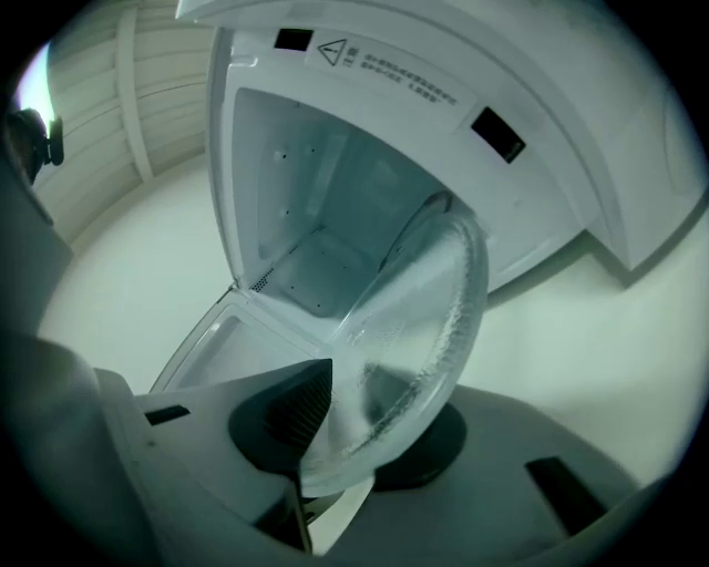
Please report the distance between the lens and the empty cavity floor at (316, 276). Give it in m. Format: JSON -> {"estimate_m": 0.363}
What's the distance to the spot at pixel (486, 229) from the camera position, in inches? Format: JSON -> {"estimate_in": 2.8}
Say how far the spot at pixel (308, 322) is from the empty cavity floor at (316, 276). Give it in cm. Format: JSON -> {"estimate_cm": 11.1}
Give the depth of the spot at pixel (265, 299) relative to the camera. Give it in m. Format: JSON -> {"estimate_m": 0.277}
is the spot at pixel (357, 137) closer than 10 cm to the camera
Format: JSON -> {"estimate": false}
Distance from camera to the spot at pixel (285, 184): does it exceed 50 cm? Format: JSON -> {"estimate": false}
